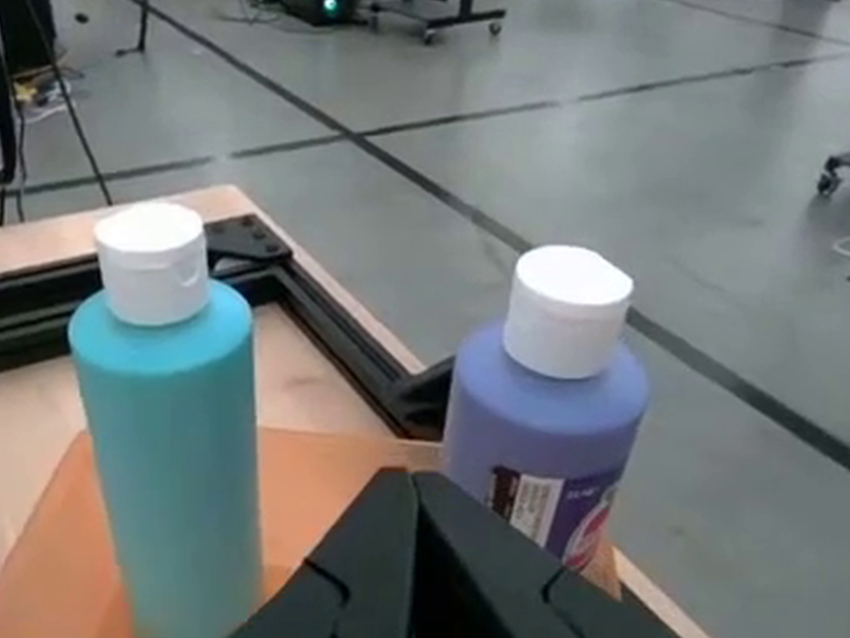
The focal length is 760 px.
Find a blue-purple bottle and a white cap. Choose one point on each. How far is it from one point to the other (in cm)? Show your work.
Blue-purple bottle: pixel (552, 379), depth ≈ 18.6 cm
White cap: pixel (570, 288), depth ≈ 17.7 cm
Difference in the image plane ≈ 2.1 cm
Depth difference = 18.6 - 17.7 = 0.9 cm
Total distance = √(difference in the image plane² + depth difference²) = √(2.1² + 0.9²) = 2.3 cm
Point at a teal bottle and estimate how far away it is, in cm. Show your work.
Location: (162, 330)
Opposite edges: (92, 433), (255, 424)
Size in the image = √((255 - 92)² + (433 - 424)²) = 163 px
Real size ≈ 4.6 cm
Distance = focal length × real size / size in the image = 760 × 4.6 / 163 = 21.4 cm
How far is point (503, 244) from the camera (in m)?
2.424
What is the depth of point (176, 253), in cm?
19.1
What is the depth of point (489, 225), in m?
2.514
